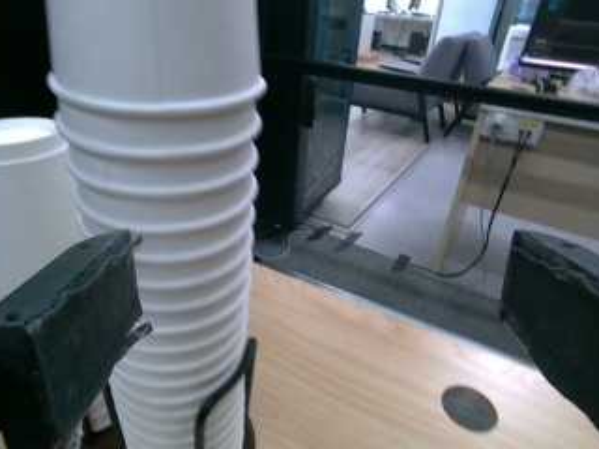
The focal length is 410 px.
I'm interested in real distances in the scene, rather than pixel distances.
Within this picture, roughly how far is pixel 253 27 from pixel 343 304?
38.8 centimetres

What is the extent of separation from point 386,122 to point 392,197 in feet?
5.105

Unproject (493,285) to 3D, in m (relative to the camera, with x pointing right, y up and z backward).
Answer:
(0.780, -0.245, -1.664)

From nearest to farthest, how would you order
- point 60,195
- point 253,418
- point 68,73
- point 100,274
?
1. point 100,274
2. point 68,73
3. point 60,195
4. point 253,418

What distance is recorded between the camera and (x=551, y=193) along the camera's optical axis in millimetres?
1388

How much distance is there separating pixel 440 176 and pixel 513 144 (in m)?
1.284

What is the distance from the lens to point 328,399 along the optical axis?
380mm

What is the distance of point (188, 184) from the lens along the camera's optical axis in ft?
0.534

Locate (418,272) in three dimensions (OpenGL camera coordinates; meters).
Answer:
(0.493, -0.198, -1.712)

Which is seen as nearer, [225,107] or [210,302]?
[225,107]

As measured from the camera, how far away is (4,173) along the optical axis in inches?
8.52

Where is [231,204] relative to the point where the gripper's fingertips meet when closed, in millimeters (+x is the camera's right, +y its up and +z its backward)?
(-36, 15, -70)

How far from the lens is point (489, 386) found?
0.410 m

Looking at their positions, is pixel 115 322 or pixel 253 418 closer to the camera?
pixel 115 322

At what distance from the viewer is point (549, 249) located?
0.081 m

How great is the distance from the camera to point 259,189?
5.576 feet

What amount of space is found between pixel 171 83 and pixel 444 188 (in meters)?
2.523

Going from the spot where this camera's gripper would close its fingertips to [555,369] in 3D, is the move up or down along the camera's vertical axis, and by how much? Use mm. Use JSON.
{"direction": "down", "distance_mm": 21}

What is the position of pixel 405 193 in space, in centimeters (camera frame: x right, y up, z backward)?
(60.8, 17.9, -237.5)

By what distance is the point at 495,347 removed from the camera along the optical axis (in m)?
1.372

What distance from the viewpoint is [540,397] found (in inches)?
15.87

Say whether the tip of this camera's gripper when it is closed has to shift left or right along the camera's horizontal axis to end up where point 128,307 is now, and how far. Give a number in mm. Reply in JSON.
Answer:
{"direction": "left", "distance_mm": 42}

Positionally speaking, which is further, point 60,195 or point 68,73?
point 60,195

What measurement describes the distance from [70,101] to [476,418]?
40.4cm

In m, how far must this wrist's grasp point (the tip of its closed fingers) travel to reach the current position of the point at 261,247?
1.668

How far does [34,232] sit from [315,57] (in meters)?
1.364

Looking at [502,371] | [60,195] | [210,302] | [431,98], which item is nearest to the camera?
[210,302]
